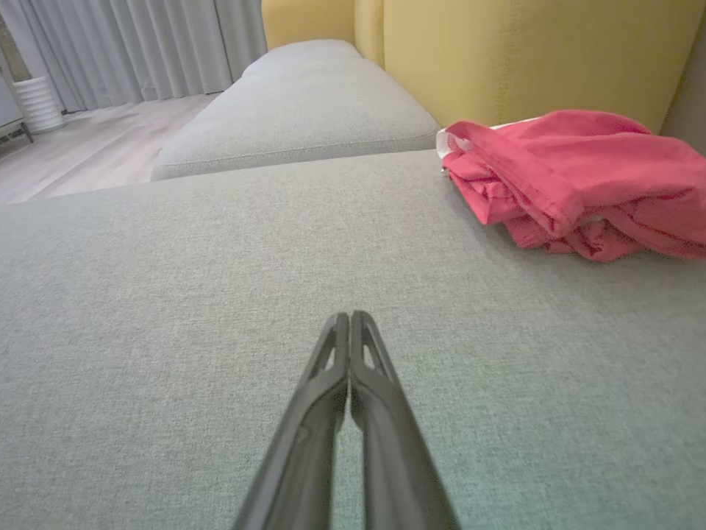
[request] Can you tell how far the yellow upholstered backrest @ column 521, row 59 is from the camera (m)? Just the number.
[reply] 0.540
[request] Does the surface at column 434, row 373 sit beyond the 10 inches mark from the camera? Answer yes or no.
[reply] no
